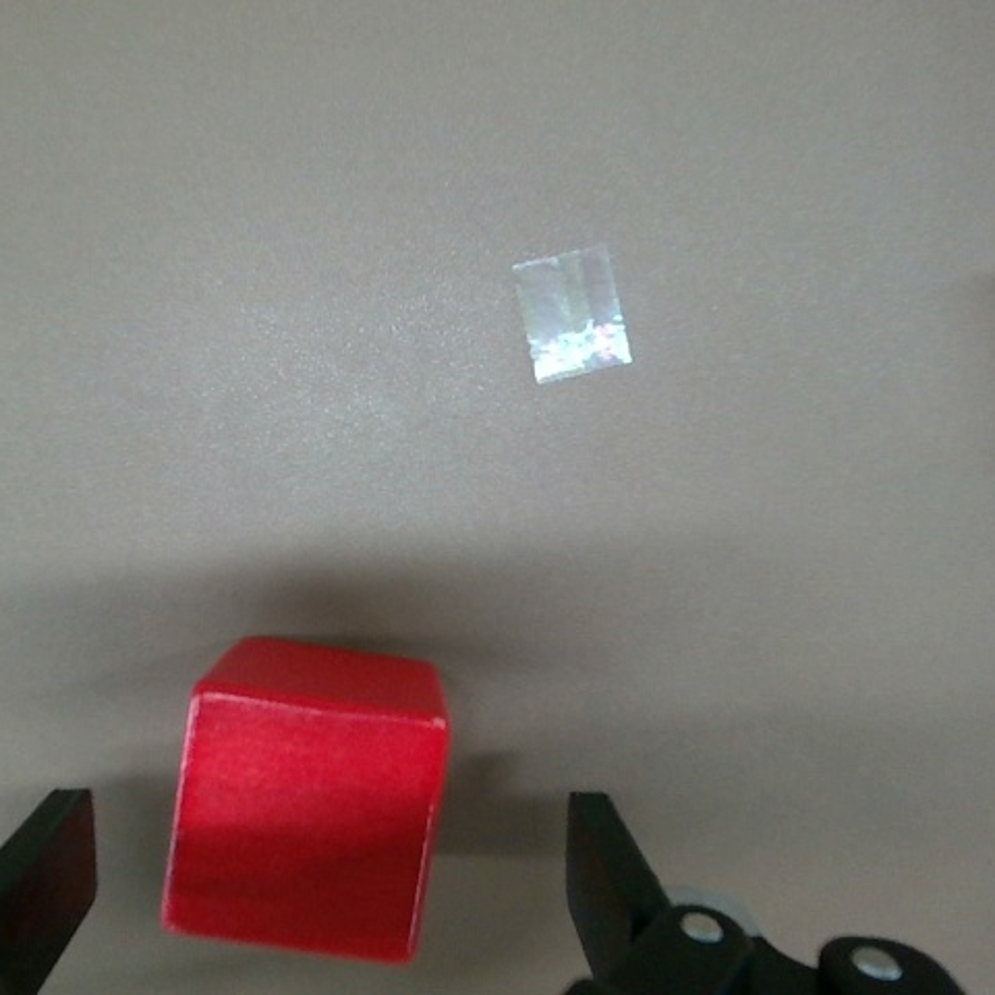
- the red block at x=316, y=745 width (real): 4.9 cm
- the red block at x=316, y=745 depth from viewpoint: 15.2 cm
